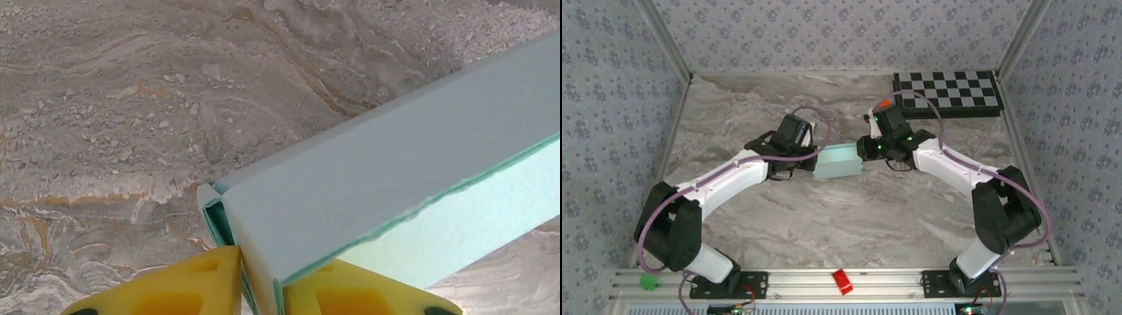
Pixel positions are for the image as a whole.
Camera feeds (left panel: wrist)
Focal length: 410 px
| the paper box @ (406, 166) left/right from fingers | 3.0cm right |
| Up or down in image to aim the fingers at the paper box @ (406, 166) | Up |
